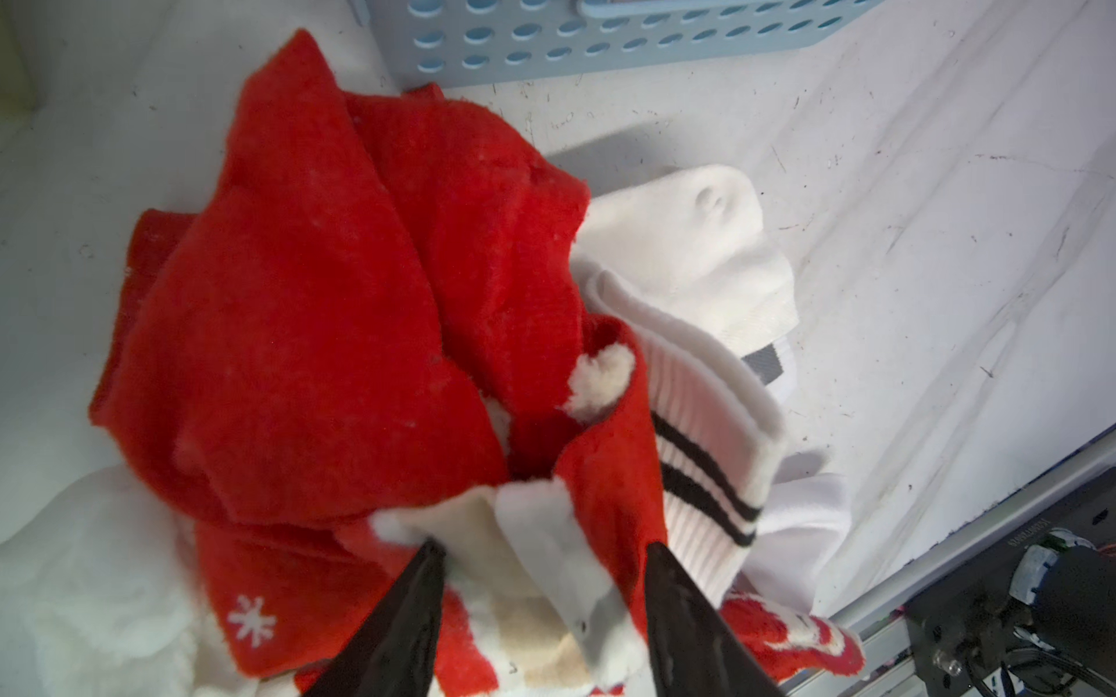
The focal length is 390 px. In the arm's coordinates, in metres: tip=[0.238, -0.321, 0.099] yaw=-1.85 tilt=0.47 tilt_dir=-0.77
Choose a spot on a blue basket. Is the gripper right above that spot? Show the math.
Blue basket: at (603, 36)
Going straight down, the gripper lands at: (549, 564)
Gap right in the image ≈ 0.029 m
Gap up in the image ≈ 0.145 m
Image right, in the arm's axes = (cos(yaw), sin(yaw)) = (cos(-1.85), sin(-1.85)) = (-0.276, -0.961)
Image up, in the arm's axes = (-sin(yaw), cos(yaw)) = (0.961, -0.276)
Move = gap right · image right + gap up · image up = 0.029 · (-0.276, -0.961) + 0.145 · (0.961, -0.276) = (0.131, -0.068) m
Goal = tip + move = (0.238, -0.321) + (0.131, -0.068) = (0.369, -0.389) m
Distance to move = √(0.131² + (-0.068)²) = 0.148 m
Lined up (within 0.02 m)? 0.148 ≥ 0.02, so no
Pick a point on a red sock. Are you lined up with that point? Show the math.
Red sock: at (314, 314)
Going straight down, the gripper lands at: (549, 564)
Gap right in the image ≈ -0.049 m
Gap up in the image ≈ 0.057 m
Image right, in the arm's axes = (cos(yaw), sin(yaw)) = (cos(-1.85), sin(-1.85)) = (-0.276, -0.961)
Image up, in the arm's axes = (-sin(yaw), cos(yaw)) = (0.961, -0.276)
Move = gap right · image right + gap up · image up = -0.049 · (-0.276, -0.961) + 0.057 · (0.961, -0.276) = (0.068, 0.031) m
Goal = tip + move = (0.238, -0.321) + (0.068, 0.031) = (0.306, -0.290) m
Distance to move = √(0.068² + 0.031²) = 0.075 m
Lined up (within 0.02 m)? 0.075 ≥ 0.02, so no
